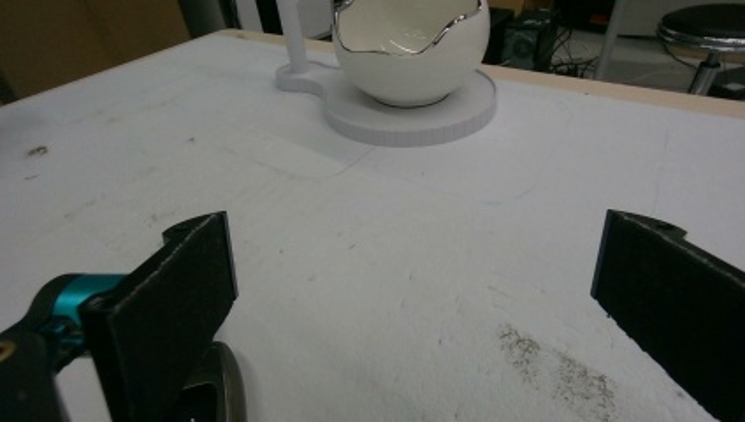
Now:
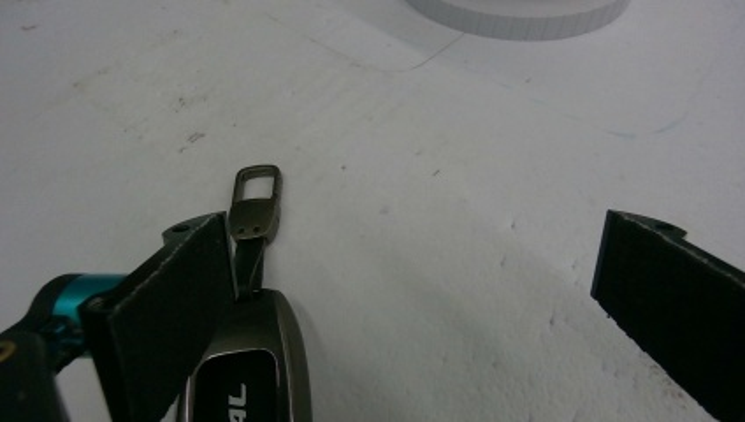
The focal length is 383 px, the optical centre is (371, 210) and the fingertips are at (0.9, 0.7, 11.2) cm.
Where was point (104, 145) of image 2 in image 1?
[87, 257]
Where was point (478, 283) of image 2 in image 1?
[383, 322]
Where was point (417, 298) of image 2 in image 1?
[336, 338]
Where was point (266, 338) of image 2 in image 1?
[210, 373]
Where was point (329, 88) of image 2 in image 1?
[271, 196]
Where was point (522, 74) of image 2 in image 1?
[418, 170]
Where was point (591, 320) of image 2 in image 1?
[469, 337]
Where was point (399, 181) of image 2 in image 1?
[324, 256]
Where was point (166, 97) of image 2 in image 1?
[141, 216]
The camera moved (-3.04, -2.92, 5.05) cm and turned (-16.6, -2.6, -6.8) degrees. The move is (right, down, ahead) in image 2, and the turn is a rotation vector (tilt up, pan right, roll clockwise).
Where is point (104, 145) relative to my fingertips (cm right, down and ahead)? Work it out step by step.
Same point in image 1: (87, 257)
Lens distortion: small
Corrected for the turn = (87, 257) rotated by (16.6, 2.6, 6.8) degrees = (111, 113)
Shift in y = 113 − 145 = -32 px
Pixels from centre = 113 − 210 = -97 px
Depth = (focal length × move down − pixels from centre × move ahead) ÷ shift = (383 × (-2.92) − (-97) × 5.05) ÷ (-32) = (-1118.36 − (-489.85)) ÷ (-32) = -628.51 ÷ (-32) = 19.6 cm
Right of the camera ≈ -13.8 cm
Down from the camera ≈ -3.4 cm
From the fingertips = (right, down, depth) − fingertips = (-13.8, -3.4, 19.6) − (0.9, 0.7, 11.2) = (-14.7, -4.1, 8.4) cm
Between the fingers? no
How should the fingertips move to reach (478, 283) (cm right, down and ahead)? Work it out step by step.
Same point in image 1: (383, 322)
Lens distortion: small
Corrected for the turn = (383, 322) rotated by (16.6, 2.6, 6.8) degrees = (393, 210)
Shift in x = 393 − 478 = -85 px
Pixels from centre = 393 − 371 = 22 px
Depth = (focal length × move right − pixels from centre × move ahead) ÷ shift = (383 × (-3.04) − 22 × 5.05) ÷ (-85) = (-1164.32 − 111.1) ÷ (-85) = -1275.42 ÷ (-85) = 15.0 cm
Right of the camera = (x − centre x) × depth ÷ focal length = (478 − 371) × 15.0 ÷ 383 = 4.2 cm
Down from the camera = (y − centre y) × depth ÷ focal length = (283 − 210) × 15.0 ÷ 383 = 2.9 cm
From the fingertips = (right, down, depth) − fingertips = (4.2, 2.9, 15.0) − (0.9, 0.7, 11.2) = (3.3, 2.2, 3.8) cm
Between the fingers? no
